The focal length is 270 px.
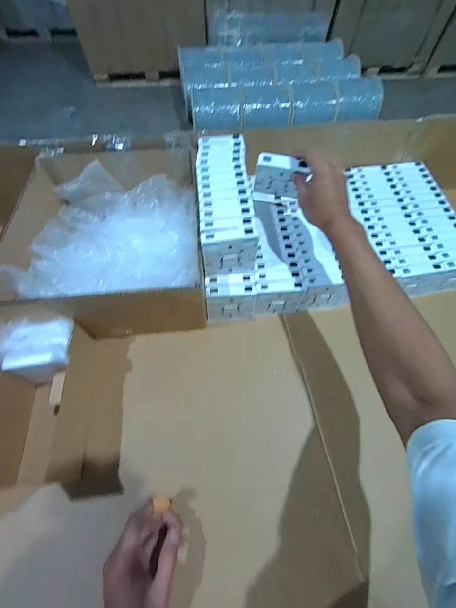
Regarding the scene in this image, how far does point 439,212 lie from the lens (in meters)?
0.556

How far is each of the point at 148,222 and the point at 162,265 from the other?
14.1cm

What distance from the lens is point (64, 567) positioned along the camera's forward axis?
13.46 inches

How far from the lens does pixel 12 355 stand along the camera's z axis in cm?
38.0

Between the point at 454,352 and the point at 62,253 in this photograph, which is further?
the point at 454,352

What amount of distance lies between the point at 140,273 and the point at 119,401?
0.215 meters

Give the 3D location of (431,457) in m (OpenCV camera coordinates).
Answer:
(0.172, 0.130, 0.230)

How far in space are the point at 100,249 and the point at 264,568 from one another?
55.1 cm

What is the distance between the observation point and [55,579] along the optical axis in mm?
335

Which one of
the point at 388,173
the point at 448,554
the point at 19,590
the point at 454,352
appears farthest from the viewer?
the point at 454,352

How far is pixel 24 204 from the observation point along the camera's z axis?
1.493 feet

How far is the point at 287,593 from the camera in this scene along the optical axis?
1.091 ft

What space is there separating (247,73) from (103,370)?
8.676 feet

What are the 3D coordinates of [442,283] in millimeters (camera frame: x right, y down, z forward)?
(418, -39, 529)

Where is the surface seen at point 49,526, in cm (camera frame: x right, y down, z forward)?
(-23.9, 29.8, 36.2)

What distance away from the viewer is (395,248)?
0.509 meters

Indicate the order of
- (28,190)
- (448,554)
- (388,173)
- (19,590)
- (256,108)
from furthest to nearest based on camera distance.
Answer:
1. (256,108)
2. (388,173)
3. (28,190)
4. (19,590)
5. (448,554)

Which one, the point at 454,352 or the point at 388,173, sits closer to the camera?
the point at 388,173

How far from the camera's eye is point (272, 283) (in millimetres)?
468

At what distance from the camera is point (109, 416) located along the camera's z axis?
0.438 meters

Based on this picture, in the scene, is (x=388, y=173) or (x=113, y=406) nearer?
(x=113, y=406)

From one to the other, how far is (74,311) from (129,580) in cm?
33.5

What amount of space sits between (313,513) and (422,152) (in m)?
0.777
